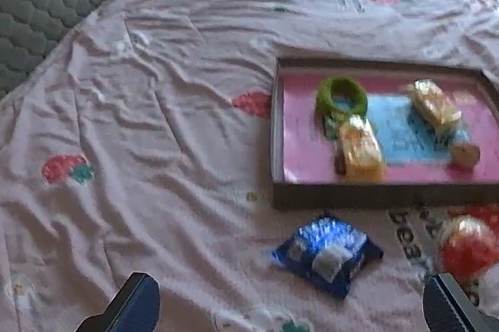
Query: To get the blue packet to the horizontal middle of the wrist-camera image, which way does it need to be moved sideways?
Result: Left.
Query: Is the width of the blue packet over 3.2cm? (Y/N)
Result: Y.
